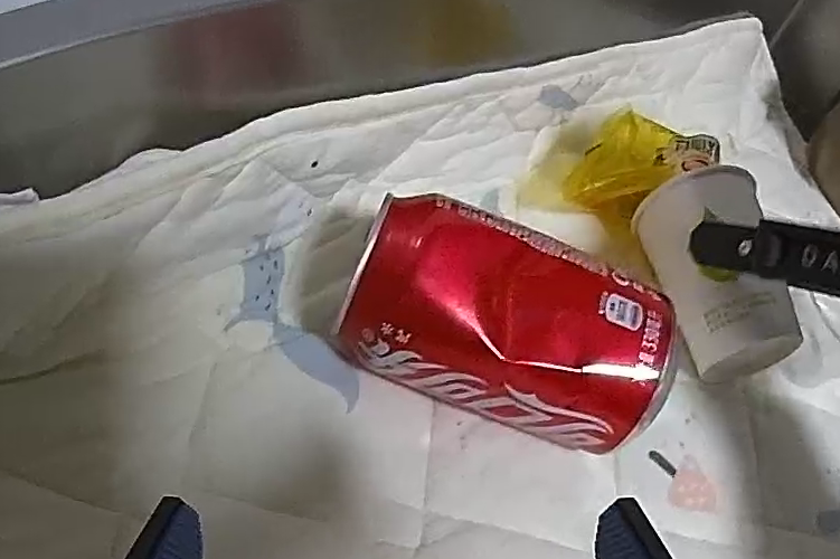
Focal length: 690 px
Query: Was the camera aimed too far right to have the white paper cup centred?
Result: no
Query: Is a leftward sweep from the image centre the one that risks meeting the white paper cup?
Result: no
